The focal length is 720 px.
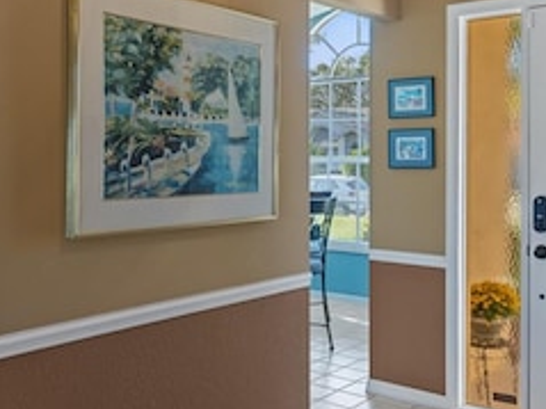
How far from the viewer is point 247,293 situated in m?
3.06

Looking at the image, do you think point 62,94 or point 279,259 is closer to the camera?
point 62,94

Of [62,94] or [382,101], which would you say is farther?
[382,101]

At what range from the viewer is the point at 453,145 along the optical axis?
3.85 meters

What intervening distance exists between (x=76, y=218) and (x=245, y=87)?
3.21 ft

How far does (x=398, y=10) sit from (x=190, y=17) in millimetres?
1728

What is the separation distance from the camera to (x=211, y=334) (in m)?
2.91

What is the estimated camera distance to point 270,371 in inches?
127

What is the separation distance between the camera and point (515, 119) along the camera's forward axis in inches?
149

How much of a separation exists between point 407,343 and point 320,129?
3280mm

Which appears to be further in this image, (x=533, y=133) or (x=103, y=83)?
(x=533, y=133)

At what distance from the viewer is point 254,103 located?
299 cm

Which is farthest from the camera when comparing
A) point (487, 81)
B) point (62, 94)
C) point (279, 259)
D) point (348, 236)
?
point (348, 236)

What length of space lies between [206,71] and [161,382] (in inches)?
46.6

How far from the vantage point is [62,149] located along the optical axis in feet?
7.46

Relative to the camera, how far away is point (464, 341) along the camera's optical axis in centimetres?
399

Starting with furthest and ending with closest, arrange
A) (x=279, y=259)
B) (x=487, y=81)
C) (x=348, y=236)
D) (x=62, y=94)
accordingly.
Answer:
1. (x=348, y=236)
2. (x=487, y=81)
3. (x=279, y=259)
4. (x=62, y=94)

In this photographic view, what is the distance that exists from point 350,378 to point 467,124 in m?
1.78

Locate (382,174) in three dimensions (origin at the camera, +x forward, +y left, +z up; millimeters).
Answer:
(4148, -624, 176)

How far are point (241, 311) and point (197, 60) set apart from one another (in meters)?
1.06

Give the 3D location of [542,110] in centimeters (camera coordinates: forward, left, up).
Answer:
(358, -132, 47)

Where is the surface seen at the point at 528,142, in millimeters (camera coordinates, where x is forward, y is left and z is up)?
(3636, -1274, 314)

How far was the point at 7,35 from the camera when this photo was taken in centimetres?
210
